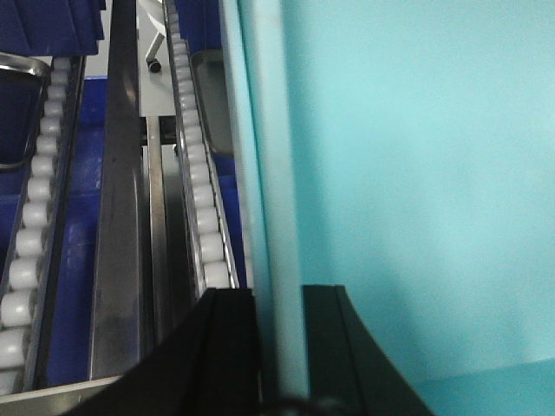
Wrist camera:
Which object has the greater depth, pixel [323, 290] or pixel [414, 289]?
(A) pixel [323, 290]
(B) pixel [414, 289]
B
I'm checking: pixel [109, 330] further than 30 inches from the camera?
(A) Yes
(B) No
B
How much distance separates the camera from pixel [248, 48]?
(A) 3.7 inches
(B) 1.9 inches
A
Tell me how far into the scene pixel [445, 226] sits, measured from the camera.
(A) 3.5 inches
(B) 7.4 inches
B
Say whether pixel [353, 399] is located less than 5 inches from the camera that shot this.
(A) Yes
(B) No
A
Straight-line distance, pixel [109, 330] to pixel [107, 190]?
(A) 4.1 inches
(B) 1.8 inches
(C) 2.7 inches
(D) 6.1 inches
D
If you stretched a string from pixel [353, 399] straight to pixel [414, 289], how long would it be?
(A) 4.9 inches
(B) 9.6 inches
A
